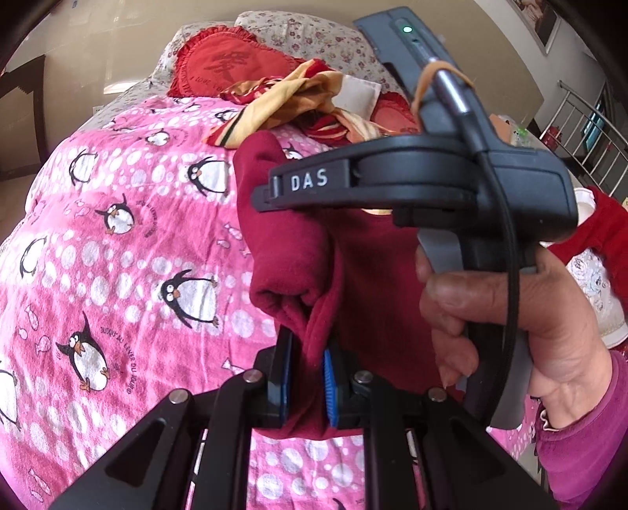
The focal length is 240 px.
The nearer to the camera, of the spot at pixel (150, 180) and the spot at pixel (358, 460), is the spot at pixel (358, 460).
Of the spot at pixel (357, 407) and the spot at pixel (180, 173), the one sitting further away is the spot at pixel (180, 173).
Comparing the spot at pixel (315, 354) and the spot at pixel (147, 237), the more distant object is the spot at pixel (147, 237).
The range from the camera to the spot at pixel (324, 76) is 28.5 cm.
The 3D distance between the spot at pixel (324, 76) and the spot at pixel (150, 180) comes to 29.4 cm.
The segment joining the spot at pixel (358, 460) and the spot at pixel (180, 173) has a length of 33.4 cm.
